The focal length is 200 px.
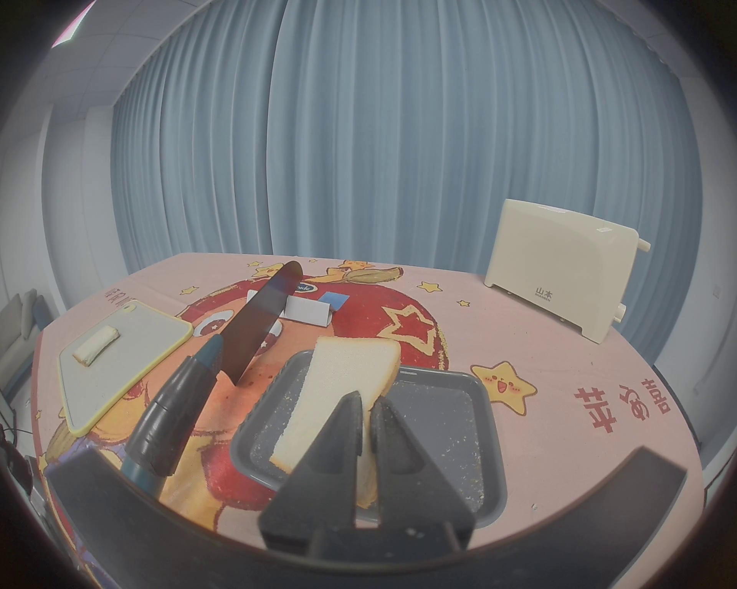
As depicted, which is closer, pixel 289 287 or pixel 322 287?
pixel 289 287

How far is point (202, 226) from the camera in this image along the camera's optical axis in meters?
1.089

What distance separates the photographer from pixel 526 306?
0.267m

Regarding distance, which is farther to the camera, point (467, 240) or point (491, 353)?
point (467, 240)

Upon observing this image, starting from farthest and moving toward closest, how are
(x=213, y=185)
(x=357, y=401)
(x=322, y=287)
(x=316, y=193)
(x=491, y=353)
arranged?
(x=213, y=185) > (x=316, y=193) > (x=322, y=287) > (x=491, y=353) > (x=357, y=401)

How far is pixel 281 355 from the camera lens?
0.176 metres

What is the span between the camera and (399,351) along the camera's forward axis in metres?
0.100

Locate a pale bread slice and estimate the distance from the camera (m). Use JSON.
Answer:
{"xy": [339, 388], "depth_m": 0.092}

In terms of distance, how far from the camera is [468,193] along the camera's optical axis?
0.740 m

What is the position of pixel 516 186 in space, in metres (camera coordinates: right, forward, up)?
(0.649, 0.681, 0.472)

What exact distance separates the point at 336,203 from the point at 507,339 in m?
0.894

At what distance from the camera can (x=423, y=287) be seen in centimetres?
32.6

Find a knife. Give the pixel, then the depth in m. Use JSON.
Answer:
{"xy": [229, 339], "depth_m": 0.120}

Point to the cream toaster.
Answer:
(565, 265)

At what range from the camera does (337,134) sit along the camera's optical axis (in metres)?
0.739

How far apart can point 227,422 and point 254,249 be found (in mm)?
1165

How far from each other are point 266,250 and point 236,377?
1.053 m

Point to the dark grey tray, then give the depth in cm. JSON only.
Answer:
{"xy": [460, 430], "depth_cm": 11.1}

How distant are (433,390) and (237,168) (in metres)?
1.304

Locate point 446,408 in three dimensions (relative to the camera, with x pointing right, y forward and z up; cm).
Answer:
(5.7, 12.7, -8.2)

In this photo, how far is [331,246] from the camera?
994 mm
